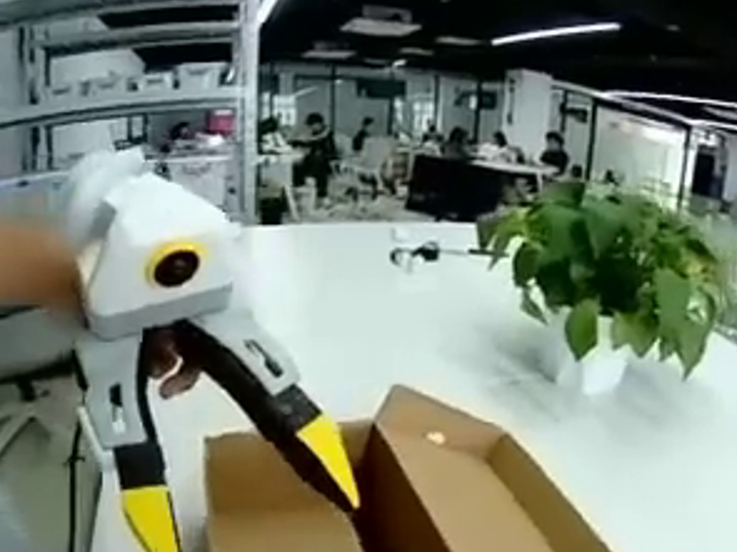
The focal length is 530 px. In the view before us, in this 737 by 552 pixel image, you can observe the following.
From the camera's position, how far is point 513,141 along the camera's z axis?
20.695 ft

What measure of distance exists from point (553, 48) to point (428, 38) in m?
1.549

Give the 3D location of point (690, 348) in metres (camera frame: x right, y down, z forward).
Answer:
(0.421, 0.076, 0.592)

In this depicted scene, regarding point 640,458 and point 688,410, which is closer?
point 640,458

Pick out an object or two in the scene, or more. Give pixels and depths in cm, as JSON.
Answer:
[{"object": "potted plant", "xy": [618, 278], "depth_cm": 61.8}, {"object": "box", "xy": [518, 533], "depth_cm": 39.6}]

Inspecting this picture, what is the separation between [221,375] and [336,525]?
249mm

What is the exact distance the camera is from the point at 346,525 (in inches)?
17.22

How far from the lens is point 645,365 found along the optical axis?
82.1 cm

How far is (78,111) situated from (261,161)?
367.7 centimetres

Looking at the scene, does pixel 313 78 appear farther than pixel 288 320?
Yes

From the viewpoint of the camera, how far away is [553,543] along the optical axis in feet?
1.313

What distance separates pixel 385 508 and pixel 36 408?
1.932 metres

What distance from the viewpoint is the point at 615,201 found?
0.656 m

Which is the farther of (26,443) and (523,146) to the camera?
(523,146)

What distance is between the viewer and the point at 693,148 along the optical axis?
5.456m

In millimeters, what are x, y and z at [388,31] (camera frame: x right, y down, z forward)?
(268, -3064, 6052)

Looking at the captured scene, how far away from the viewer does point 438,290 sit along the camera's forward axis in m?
1.138

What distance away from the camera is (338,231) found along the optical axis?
1.689 meters
